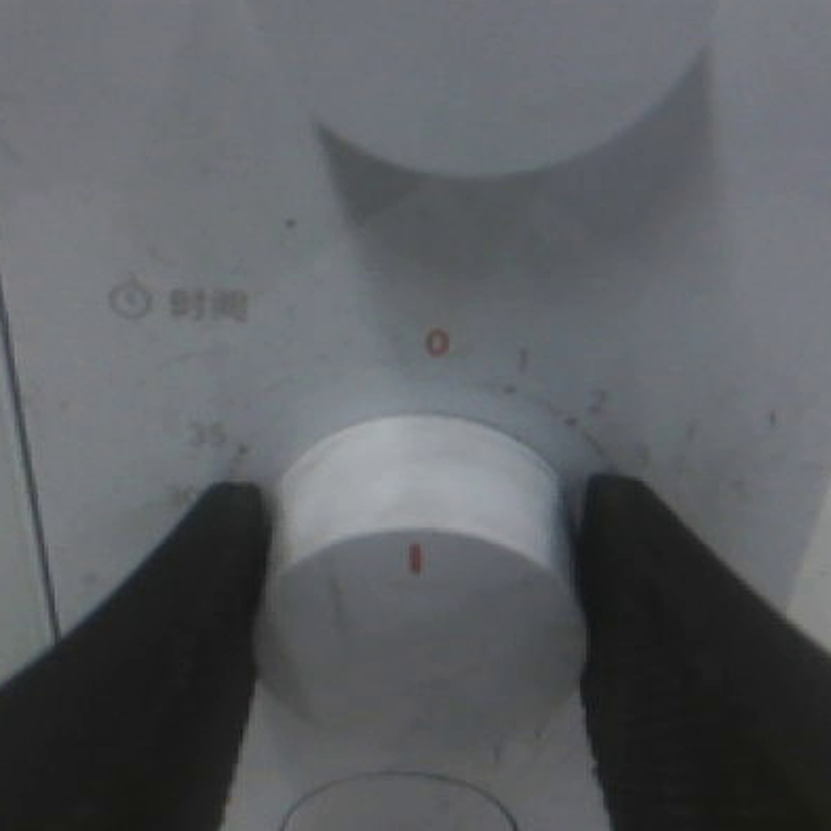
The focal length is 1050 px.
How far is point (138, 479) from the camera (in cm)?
12.5
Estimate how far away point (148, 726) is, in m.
0.073
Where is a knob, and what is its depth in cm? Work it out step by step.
Position in the image: (422, 625)
Edge pixels: (420, 418), (420, 751)
Span in pixels = 751 − 418 = 333 px
Real span ≈ 3.8 cm
Distance from the camera = focal length × real span / span in pixels = 1050 × 3.8 / 333 = 12.0 cm
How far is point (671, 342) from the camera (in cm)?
11.4
